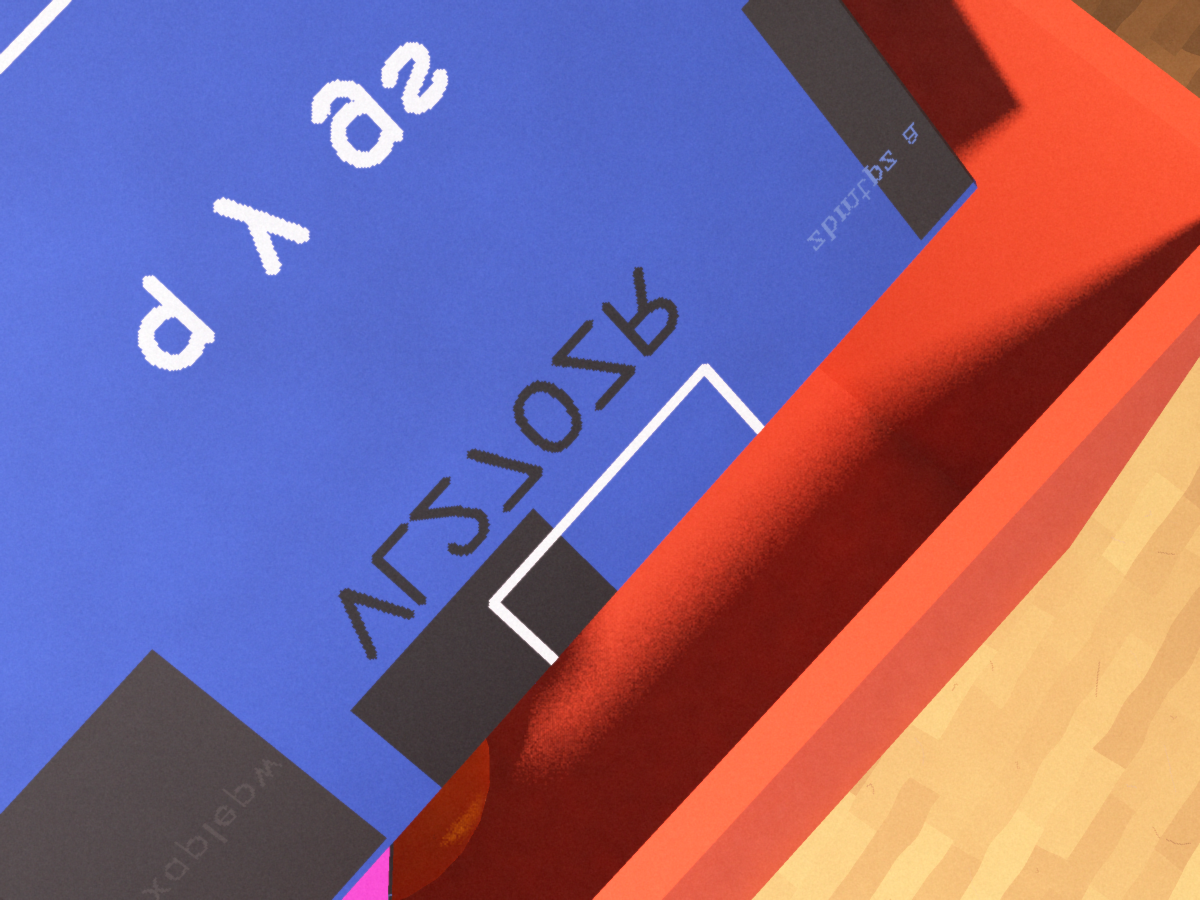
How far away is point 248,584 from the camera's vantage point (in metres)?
0.357

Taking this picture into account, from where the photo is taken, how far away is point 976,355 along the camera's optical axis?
21.53 inches

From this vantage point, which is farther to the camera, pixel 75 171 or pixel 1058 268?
pixel 1058 268

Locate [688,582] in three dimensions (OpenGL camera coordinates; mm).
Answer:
(24, -37, -607)

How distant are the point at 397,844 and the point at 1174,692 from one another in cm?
22.1

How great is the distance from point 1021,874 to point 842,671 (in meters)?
0.231

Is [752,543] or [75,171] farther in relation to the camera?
[752,543]

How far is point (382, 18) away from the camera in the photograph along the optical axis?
33.9cm

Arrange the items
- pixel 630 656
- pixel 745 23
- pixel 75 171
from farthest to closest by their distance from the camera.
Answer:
1. pixel 630 656
2. pixel 745 23
3. pixel 75 171

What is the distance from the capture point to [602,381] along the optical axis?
376 millimetres

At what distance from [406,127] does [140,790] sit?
116 millimetres

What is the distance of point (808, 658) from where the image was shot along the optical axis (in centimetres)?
60.0

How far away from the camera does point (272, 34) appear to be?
332mm

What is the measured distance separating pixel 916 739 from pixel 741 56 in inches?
10.80

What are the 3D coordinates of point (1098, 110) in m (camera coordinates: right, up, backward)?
(0.097, 0.066, -0.426)

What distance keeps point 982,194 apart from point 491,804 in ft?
0.701

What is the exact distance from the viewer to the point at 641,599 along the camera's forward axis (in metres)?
0.605

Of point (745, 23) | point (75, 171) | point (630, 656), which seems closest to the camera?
point (75, 171)

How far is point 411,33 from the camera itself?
342 mm

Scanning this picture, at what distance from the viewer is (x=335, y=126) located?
1.118 feet

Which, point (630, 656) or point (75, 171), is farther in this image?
point (630, 656)

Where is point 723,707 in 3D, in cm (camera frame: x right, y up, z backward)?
(3.3, -7.0, -59.5)

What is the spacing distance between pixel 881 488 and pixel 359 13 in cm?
31.2
